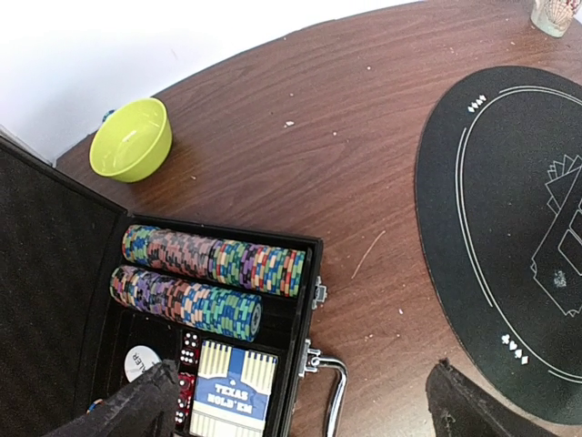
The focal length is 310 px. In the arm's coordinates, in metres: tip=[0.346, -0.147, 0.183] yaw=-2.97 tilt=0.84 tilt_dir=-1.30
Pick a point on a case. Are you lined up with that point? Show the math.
Case: at (67, 337)
Where the gripper would land if lowered vertically: (326, 363)
Error right in the picture ≈ -0.247 m
Error up in the picture ≈ 0.001 m
Picture right, in the arm's axes = (cos(yaw), sin(yaw)) = (cos(-2.97), sin(-2.97)) = (-0.985, -0.171)
Picture up, in the arm's axes = (-sin(yaw), cos(yaw)) = (0.171, -0.985)
Move = error right × picture right + error up × picture up = -0.247 × (-0.985, -0.171) + 0.001 × (0.171, -0.985) = (0.243, 0.041) m
New position = tip + move = (0.346, -0.147) + (0.243, 0.041) = (0.589, -0.106) m
Length of the move = √(0.243² + 0.041²) = 0.246 m
Lined up (within 0.02 m)? 0.246 ≥ 0.02, so no
